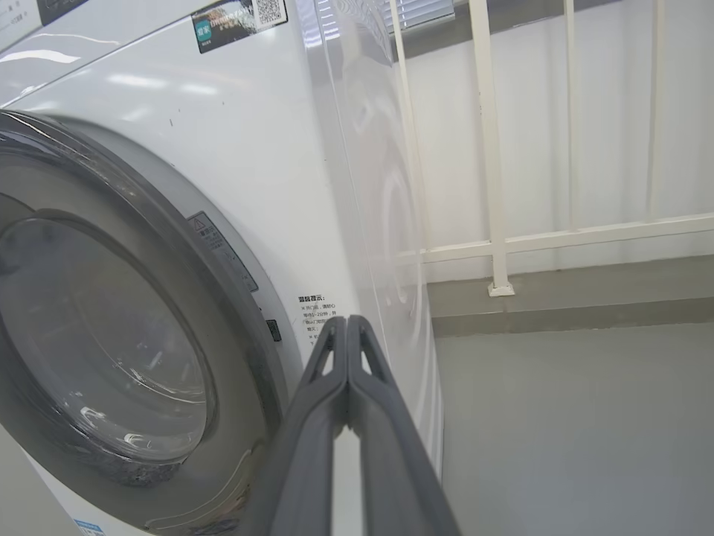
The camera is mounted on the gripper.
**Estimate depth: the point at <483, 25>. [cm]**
80.3

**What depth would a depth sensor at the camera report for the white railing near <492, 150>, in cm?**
89.5

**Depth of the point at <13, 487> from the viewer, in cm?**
79.1

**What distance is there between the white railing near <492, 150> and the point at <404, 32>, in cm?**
35.3

